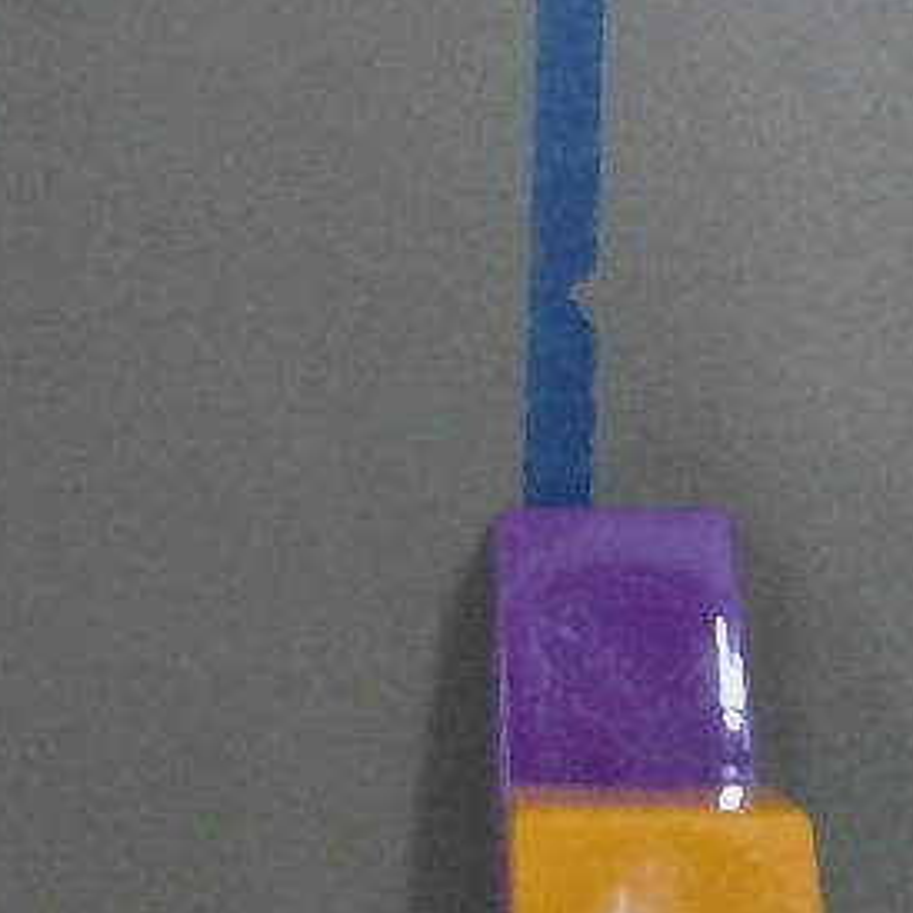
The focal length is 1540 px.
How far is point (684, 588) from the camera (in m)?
0.192
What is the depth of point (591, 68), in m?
0.223
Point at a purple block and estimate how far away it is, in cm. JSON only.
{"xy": [618, 601], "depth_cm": 19.1}
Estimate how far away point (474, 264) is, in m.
0.220
